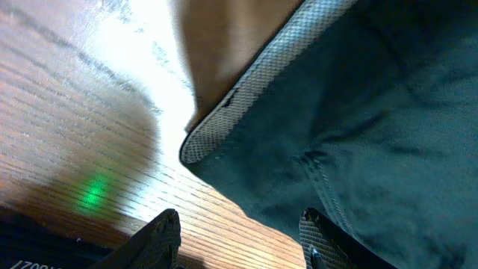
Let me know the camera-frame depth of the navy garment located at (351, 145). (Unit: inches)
5.1 inches
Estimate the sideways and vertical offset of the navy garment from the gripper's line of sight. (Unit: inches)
Right: 2.4 inches and up: 0.4 inches
